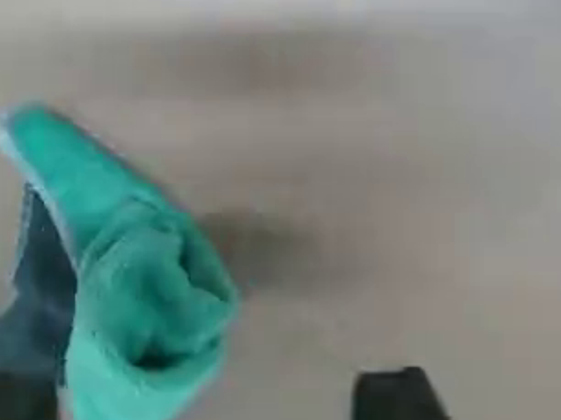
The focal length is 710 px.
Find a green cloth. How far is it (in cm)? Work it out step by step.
Pixel: (158, 292)
Edges: (98, 143), (172, 418)
Apparent size = √((172 − 98)² + (418 − 143)²) = 285 px
True size ≈ 12.1 cm
Depth = focal length × true size ÷ apparent size = 710 × 12.1 ÷ 285 = 30.1 cm
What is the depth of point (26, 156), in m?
0.292
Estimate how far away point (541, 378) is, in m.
0.329
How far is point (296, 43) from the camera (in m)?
0.292
